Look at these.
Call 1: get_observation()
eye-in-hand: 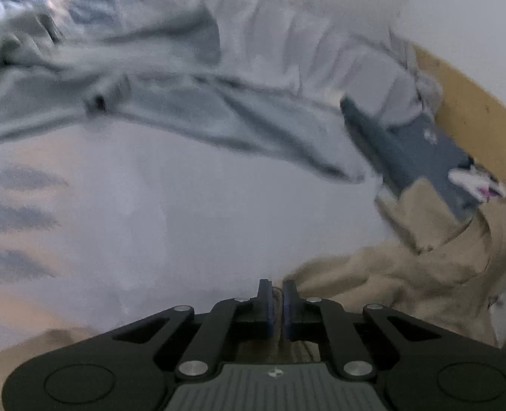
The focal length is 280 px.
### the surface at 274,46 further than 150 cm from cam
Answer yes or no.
No.

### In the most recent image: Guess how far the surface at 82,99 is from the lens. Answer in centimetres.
24.8 cm.

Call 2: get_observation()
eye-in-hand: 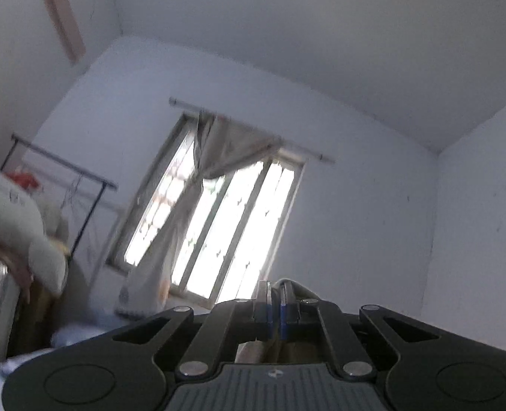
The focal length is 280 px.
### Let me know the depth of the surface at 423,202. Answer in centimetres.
189.5 cm.

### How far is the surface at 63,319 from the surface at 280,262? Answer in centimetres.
137.6 cm.

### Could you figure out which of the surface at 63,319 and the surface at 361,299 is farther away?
The surface at 361,299.

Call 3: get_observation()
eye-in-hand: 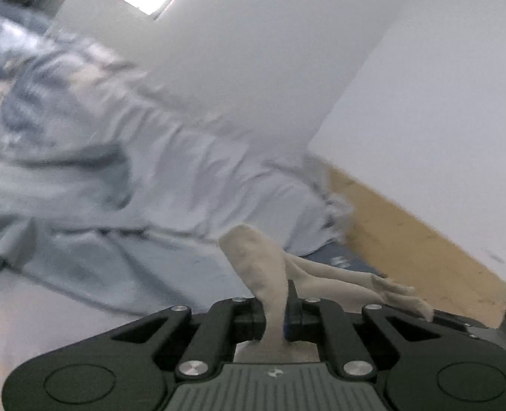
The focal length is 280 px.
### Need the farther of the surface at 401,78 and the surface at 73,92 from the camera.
The surface at 401,78.

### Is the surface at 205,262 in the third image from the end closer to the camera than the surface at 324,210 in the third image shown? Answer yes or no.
Yes.

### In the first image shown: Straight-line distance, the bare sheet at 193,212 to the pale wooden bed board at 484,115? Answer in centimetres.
117.4 cm.

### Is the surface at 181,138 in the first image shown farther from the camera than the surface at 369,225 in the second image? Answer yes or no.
No.

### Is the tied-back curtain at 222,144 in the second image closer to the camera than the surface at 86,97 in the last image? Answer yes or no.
No.

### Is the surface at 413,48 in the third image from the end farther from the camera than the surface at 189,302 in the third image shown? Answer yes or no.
Yes.

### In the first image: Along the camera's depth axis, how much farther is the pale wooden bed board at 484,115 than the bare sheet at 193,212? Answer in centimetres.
55.9 cm.

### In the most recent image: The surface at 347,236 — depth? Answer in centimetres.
121.3 cm.

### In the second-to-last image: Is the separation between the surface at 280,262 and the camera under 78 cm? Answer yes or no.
No.

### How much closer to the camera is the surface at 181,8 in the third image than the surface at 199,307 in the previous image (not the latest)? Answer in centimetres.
52.1 cm.

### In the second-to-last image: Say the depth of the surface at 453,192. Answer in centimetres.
173.6 cm.

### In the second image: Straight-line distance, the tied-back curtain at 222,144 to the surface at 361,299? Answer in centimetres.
133.8 cm.

